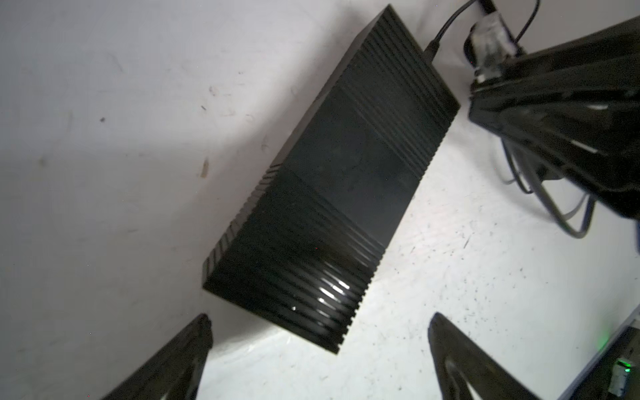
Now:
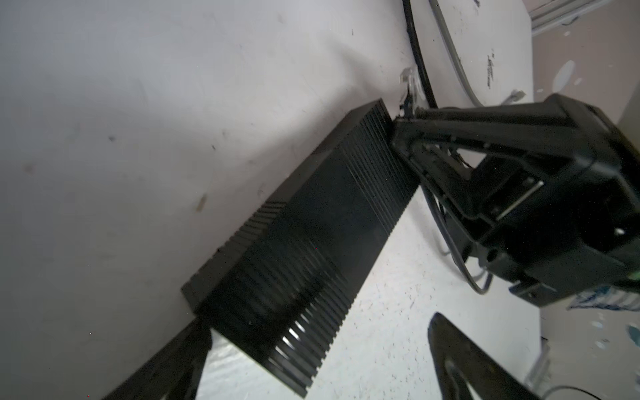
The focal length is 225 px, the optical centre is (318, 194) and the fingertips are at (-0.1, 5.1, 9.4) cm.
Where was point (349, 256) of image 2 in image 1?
[370, 208]
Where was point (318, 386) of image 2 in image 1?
[362, 329]
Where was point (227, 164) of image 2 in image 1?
[222, 123]
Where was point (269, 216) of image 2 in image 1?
[265, 182]
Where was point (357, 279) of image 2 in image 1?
[385, 230]
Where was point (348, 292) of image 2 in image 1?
[374, 245]
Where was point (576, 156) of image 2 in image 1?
out of view
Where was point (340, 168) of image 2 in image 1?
[344, 110]
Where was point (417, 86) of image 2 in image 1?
out of view
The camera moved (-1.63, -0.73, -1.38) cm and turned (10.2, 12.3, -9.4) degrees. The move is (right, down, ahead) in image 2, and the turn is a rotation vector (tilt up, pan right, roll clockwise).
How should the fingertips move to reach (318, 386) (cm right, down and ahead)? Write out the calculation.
Same point in image 1: (362, 329)
Lens distortion: small
With the camera's turn undone = (362, 329) rotated by (-10.2, -12.3, 9.4) degrees = (287, 391)
Disparity in x = 287 - 318 = -31 px
Pixels from centre = 287 - 318 = -31 px
Depth = (focal length × move right - pixels from centre × move ahead) / disparity = (225 × (-1.63) - (-31) × (-1.38)) / (-31) = (-366.75 - 42.78) / (-31) = -409.53 / (-31) = 13.2 cm
Right of the camera ≈ 0.0 cm
Down from the camera ≈ 10.5 cm
From the fingertips = (right, down, depth) - fingertips = (0.0, 10.5, 13.2) - (-0.1, 5.1, 9.4) = (0.1, 5.4, 3.8) cm
Is that point where the fingertips would close? no
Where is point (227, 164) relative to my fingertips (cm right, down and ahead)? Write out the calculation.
Same point in image 1: (222, 123)
Lens distortion: small
With the camera's turn undone = (222, 123) rotated by (-10.2, -12.3, 9.4) degrees = (176, 140)
Disparity in x = 176 - 227 = -51 px
Pixels from centre = 176 - 318 = -142 px
Depth = (focal length × move right - pixels from centre × move ahead) / disparity = (225 × (-1.63) - (-142) × (-1.38)) / (-51) = (-366.75 - 195.96) / (-51) = -562.71 / (-51) = 11.0 cm
Right of the camera = (x - centre x) × depth / focal length = (227 - 318) × 11.0 / 225 = -4.4 cm
Down from the camera = (y - centre y) × depth / focal length = (164 - 194) × 11.0 / 225 = -1.5 cm
From the fingertips = (right, down, depth) - fingertips = (-4.4, -1.5, 11.0) - (-0.1, 5.1, 9.4) = (-4.3, -6.6, 1.6) cm
Is that point where the fingertips would close? no
